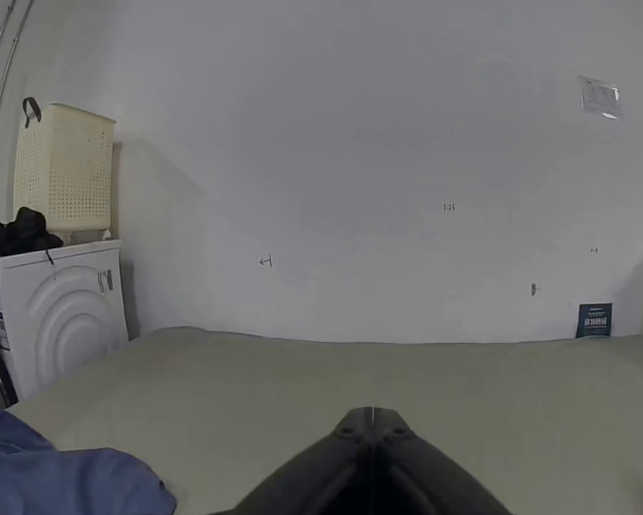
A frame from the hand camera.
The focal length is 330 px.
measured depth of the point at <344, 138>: 109cm
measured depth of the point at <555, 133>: 95cm
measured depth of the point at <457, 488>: 6cm
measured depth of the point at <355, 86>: 106cm
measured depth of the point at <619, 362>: 68cm
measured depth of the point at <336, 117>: 108cm
